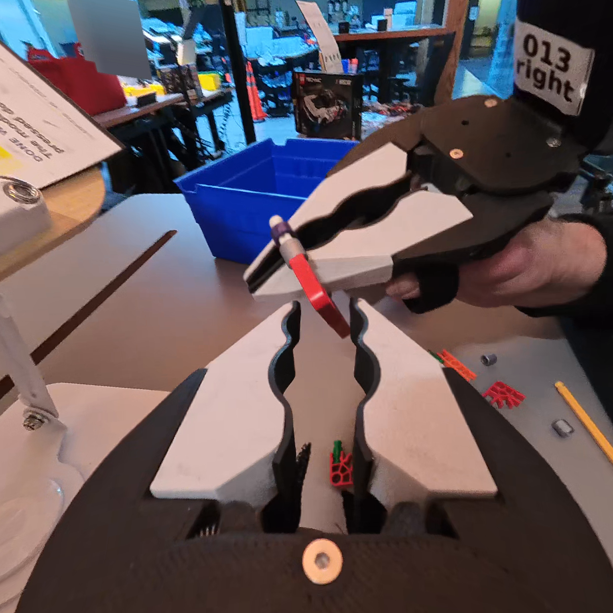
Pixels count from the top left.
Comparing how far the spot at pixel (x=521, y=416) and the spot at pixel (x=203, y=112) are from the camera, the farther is the spot at pixel (x=203, y=112).
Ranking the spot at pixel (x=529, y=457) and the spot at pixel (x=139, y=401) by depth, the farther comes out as the spot at pixel (x=139, y=401).
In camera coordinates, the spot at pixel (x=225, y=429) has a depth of 7 centimeters.
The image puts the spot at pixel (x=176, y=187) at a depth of 317 centimeters.
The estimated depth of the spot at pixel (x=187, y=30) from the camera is 278 centimeters.
